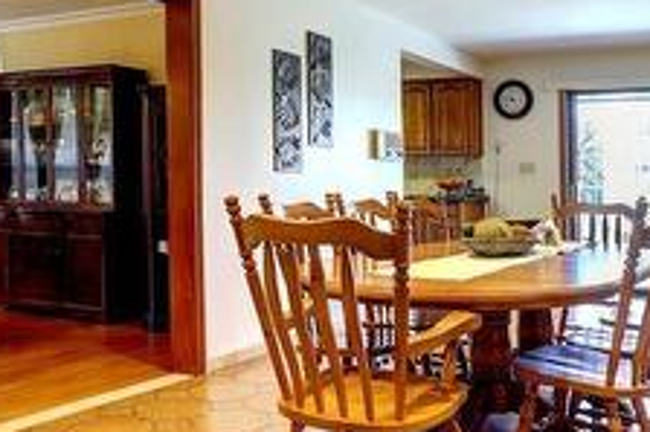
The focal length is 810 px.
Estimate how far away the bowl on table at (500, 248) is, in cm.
333.7
